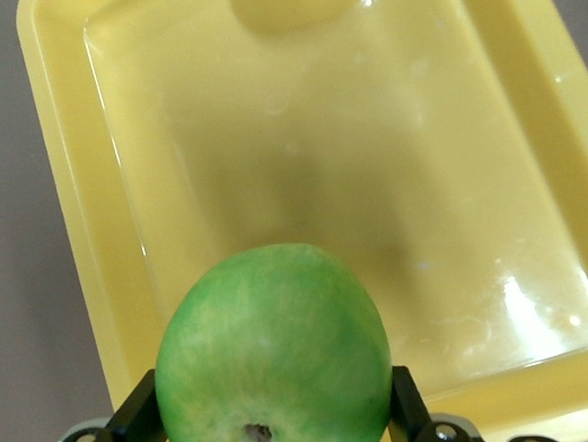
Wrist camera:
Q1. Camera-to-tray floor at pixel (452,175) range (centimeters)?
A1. Approx. 21.0cm.

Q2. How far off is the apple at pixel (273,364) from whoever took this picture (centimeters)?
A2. Approx. 11.5cm.

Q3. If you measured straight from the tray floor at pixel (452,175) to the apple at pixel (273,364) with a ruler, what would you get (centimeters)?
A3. Approx. 13.9cm.

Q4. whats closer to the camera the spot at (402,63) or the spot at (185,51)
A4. The spot at (402,63).

